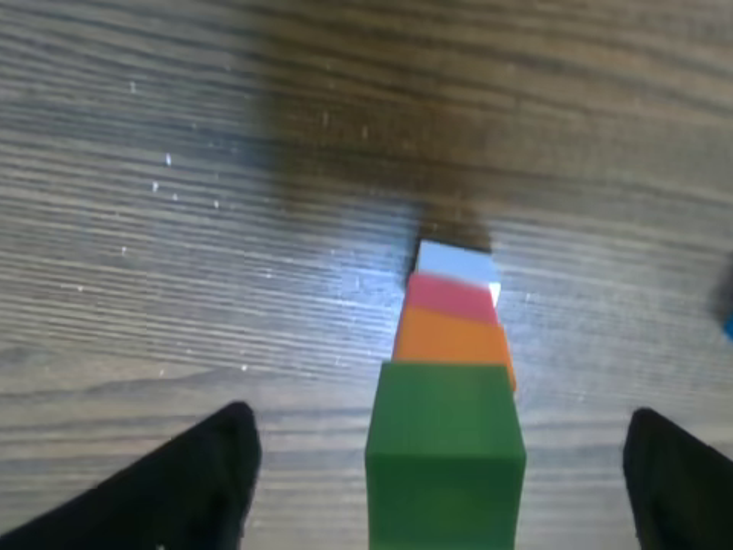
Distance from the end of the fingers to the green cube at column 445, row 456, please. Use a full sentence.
Right now, the green cube at column 445, row 456 is 17 mm from the gripper tips.

